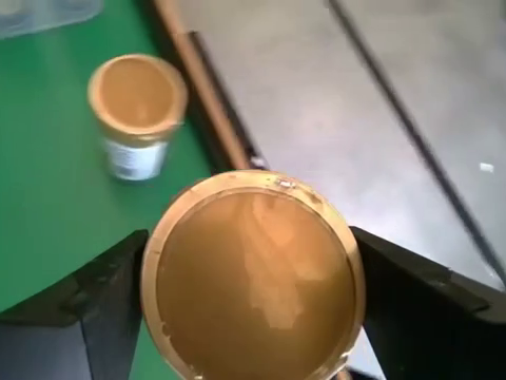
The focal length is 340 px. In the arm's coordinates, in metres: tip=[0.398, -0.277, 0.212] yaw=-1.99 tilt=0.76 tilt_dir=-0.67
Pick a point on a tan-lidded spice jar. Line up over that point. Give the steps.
Tan-lidded spice jar: pixel (252, 279)
Spot straight below the gripper: (242, 245)
Error right in the picture ≈ -0.003 m
Error up in the picture ≈ -0.012 m
Picture right, in the arm's axes = (cos(yaw), sin(yaw)) = (cos(-1.99), sin(-1.99)) = (-0.407, -0.913)
Picture up, in the arm's axes = (-sin(yaw), cos(yaw)) = (0.913, -0.407)
Move = error right × picture right + error up × picture up = -0.003 × (-0.407, -0.913) + (-0.012) × (0.913, -0.407) = (-0.010, 0.008) m
Target = tip + move = (0.398, -0.277) + (-0.010, 0.008) = (0.388, -0.269) m
Distance to move = √((-0.010)² + 0.008²) = 0.013 m
Lined up before the move (within 0.02 m)? 0.013 < 0.02, so yes
